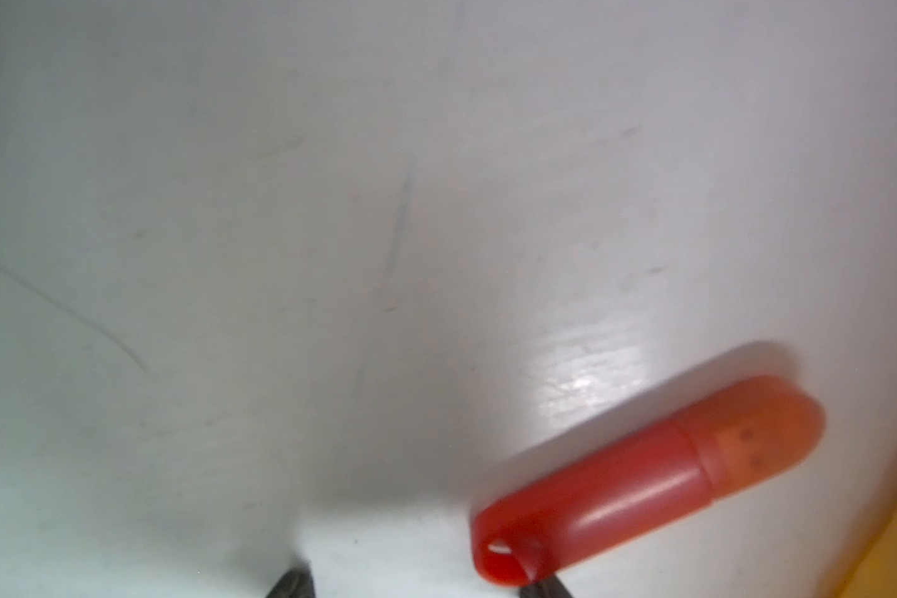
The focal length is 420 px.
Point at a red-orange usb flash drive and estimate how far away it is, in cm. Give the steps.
Position in the image: (654, 482)
Endpoints: (473, 556), (817, 401)
Size in pixels = √((817 - 473)² + (556 - 401)²) = 377 px
True size ≈ 6.4 cm
Depth = focal length × true size / size in pixels = 420 × 6.4 / 377 = 7.1 cm
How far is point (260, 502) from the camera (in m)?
0.082
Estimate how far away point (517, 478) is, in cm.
8.0
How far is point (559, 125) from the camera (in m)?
0.053
